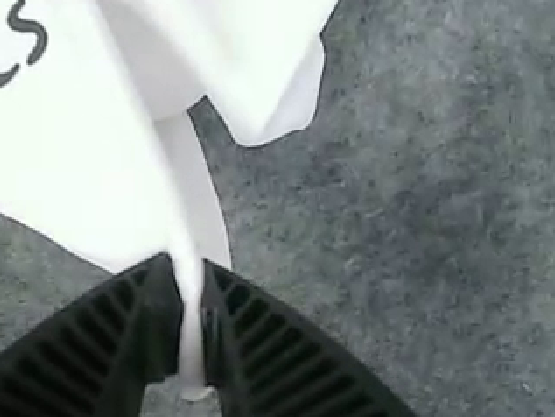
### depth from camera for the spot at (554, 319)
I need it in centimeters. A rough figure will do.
31

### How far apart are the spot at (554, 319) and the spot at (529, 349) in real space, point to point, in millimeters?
15

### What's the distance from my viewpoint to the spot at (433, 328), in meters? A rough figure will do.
0.30

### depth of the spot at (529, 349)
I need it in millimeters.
311

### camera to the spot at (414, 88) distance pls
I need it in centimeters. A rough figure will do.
26

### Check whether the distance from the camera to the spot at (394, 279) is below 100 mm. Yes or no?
No

